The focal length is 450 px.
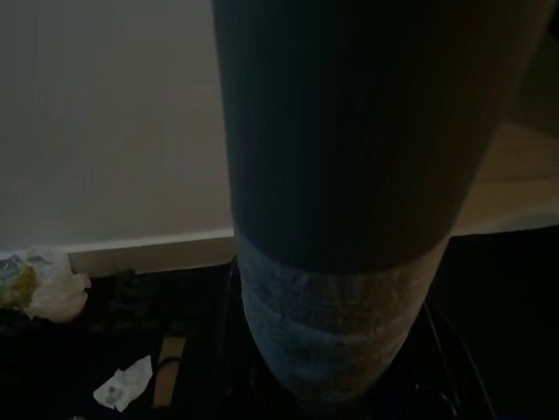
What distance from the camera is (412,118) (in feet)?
0.14

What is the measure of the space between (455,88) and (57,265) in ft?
2.78

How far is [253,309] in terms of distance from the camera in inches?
2.41

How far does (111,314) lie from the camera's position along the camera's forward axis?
0.81 m

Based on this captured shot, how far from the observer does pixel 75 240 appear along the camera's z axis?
821mm

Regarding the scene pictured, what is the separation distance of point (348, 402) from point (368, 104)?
0.05 metres

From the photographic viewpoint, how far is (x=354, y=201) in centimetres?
5.0

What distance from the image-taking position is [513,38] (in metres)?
0.04

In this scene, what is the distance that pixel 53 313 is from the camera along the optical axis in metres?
0.78

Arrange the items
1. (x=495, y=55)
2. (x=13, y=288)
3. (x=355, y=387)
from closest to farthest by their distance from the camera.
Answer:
1. (x=495, y=55)
2. (x=355, y=387)
3. (x=13, y=288)

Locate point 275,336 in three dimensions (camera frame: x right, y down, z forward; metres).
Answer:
(-0.001, 0.017, 0.061)

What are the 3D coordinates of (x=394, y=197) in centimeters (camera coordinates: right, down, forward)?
(1.3, -0.1, 5.0)

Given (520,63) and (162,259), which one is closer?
(520,63)

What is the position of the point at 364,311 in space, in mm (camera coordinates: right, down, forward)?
(11, 13, 56)

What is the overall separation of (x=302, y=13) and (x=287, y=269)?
0.03m

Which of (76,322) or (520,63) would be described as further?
(76,322)

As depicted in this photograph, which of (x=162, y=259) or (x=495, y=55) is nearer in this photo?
(x=495, y=55)

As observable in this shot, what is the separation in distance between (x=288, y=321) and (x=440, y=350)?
2.6 centimetres

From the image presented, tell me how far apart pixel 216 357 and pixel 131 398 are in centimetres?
75.3

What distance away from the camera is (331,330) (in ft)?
0.19

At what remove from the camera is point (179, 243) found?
84.2 centimetres

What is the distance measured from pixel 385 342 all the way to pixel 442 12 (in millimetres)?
42

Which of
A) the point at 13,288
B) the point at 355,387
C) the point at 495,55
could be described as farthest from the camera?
the point at 13,288
